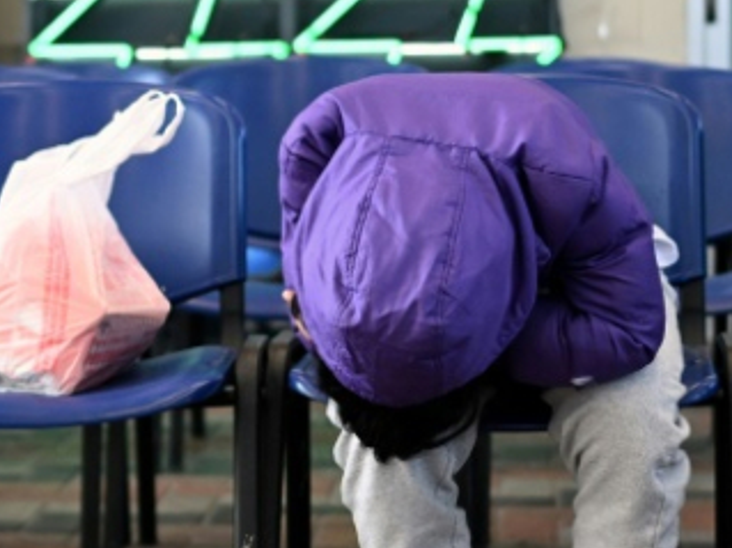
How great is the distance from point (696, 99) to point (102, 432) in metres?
1.33

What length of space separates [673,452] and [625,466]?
7cm

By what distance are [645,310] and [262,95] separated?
181cm

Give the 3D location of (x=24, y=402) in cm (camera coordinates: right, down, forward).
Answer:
(-41, 15, 239)

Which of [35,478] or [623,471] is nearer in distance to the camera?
[623,471]

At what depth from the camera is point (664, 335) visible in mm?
2241

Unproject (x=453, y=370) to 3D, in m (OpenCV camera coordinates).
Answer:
(0.09, 0.10, 1.99)

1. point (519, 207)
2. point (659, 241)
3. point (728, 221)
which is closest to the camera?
point (519, 207)

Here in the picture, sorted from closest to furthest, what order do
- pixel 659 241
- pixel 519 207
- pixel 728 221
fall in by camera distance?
pixel 519 207, pixel 659 241, pixel 728 221

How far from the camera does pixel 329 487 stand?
4.04 metres

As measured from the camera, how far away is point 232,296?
9.09ft

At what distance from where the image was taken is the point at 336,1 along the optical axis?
21.6ft

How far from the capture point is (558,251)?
6.97 feet

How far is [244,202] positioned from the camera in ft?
9.08

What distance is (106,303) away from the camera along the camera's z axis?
2518 millimetres

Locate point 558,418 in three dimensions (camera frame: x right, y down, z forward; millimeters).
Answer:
(220, 165, 2275)

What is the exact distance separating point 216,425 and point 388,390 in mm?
2941

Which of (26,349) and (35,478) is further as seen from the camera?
(35,478)

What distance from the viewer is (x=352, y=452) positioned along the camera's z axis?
88.2 inches

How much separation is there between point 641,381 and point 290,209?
440 mm

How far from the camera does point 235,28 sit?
262 inches

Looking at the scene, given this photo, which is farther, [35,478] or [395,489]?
[35,478]

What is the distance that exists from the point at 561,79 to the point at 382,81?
84 centimetres
